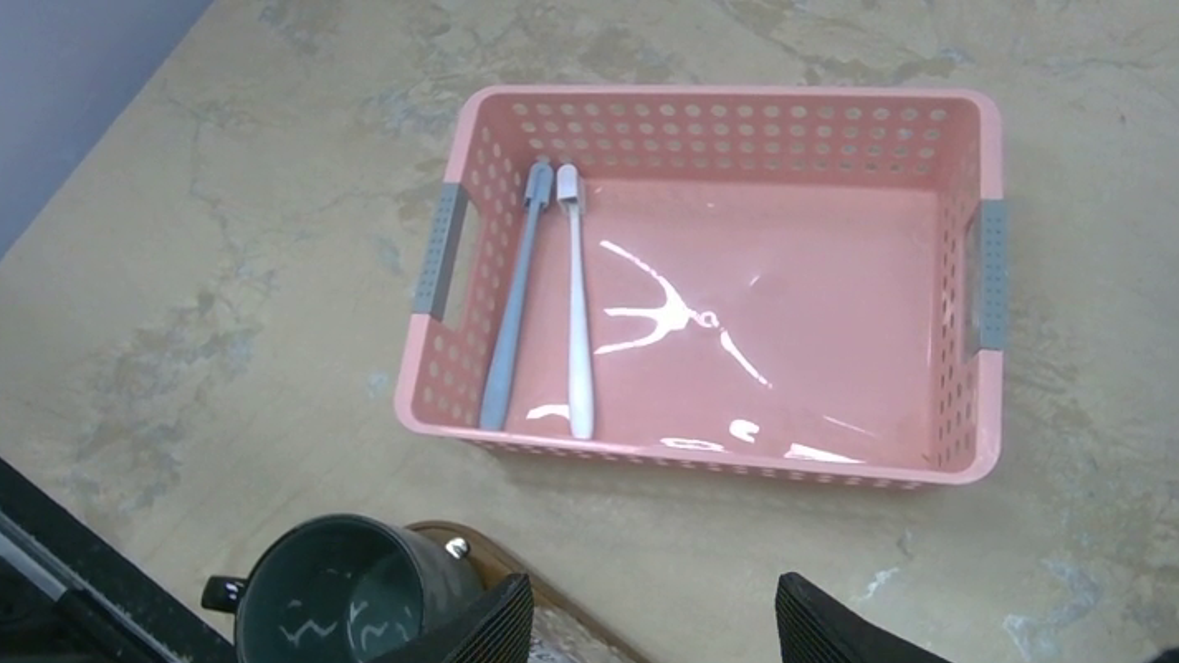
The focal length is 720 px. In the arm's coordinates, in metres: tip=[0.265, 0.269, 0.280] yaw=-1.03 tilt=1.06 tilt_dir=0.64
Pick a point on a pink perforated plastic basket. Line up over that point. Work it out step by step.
Pink perforated plastic basket: at (976, 300)
Where the gripper would land: (736, 621)
Error right in the image ≈ 0.126 m
Error up in the image ≈ 0.145 m
Image right, in the arm's axes = (cos(yaw), sin(yaw)) = (cos(-1.03), sin(-1.03)) = (0.515, -0.857)
Image up, in the arm's axes = (-sin(yaw), cos(yaw)) = (0.857, 0.515)
Move = error right * image right + error up * image up = 0.126 * (0.515, -0.857) + 0.145 * (0.857, 0.515) = (0.189, -0.033) m
Target = tip + move = (0.265, 0.269) + (0.189, -0.033) = (0.454, 0.236) m
Distance to move = sqrt(0.189^2 + (-0.033)^2) = 0.192 m
Lined up already (within 0.02 m)? 0.192 >= 0.02, so no
